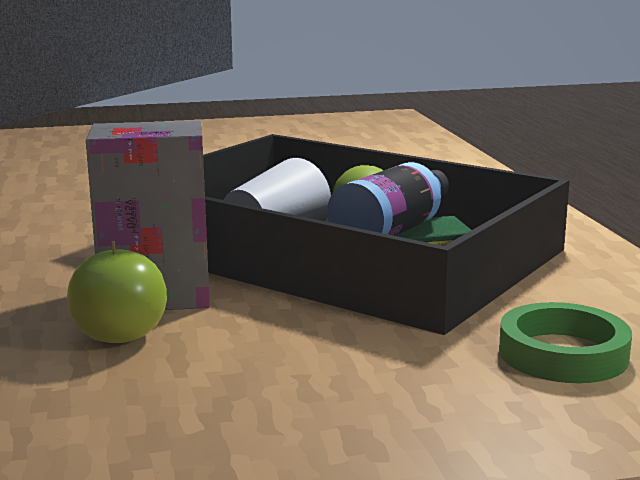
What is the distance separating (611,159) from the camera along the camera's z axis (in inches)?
161.84

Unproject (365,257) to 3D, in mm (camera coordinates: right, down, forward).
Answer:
(39, 15, 847)

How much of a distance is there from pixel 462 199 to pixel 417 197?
0.150 meters

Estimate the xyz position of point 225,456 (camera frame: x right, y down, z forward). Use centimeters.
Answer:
(-6.2, 14.1, 64.2)

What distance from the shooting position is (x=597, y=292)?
0.910m

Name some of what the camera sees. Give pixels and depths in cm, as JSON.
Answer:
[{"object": "bottle", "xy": [389, 199], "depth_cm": 89.5}, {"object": "box", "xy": [153, 201], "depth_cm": 84.2}]

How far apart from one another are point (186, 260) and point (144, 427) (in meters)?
0.215

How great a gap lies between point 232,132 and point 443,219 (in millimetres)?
632

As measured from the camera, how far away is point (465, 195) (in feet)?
3.492

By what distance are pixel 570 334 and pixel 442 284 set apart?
0.116m

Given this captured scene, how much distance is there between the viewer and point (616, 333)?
765 mm

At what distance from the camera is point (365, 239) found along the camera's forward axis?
84.2 cm

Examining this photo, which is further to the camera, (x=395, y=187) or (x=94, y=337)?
(x=395, y=187)

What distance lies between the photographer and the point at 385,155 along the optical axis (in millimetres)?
1110

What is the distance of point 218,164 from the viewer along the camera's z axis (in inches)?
44.13

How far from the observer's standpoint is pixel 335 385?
73.7 centimetres

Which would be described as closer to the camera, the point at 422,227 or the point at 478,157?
the point at 422,227

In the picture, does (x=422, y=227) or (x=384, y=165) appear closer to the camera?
(x=422, y=227)
